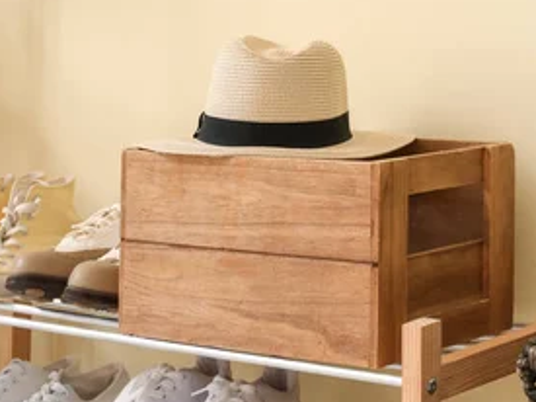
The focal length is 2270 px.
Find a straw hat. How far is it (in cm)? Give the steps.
Location: (279, 106)
Edges: (143, 145), (414, 139)
Size in pixels = sqrt((414 - 143)^2 + (145 - 139)^2) = 271 px
Actual size: about 29.9 cm
Distance = focal length * actual size / size in pixels = 2270 * 29.9 / 271 = 250.5 cm
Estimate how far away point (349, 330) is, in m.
2.389
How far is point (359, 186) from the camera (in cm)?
236.6
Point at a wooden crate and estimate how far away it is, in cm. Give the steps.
Location: (318, 250)
Edges: (123, 258), (509, 242)
Size in pixels = sqrt((509 - 123)^2 + (258 - 242)^2) = 386 px
Actual size: about 41.8 cm
Distance = focal length * actual size / size in pixels = 2270 * 41.8 / 386 = 245.8 cm
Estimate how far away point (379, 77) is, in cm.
276.8
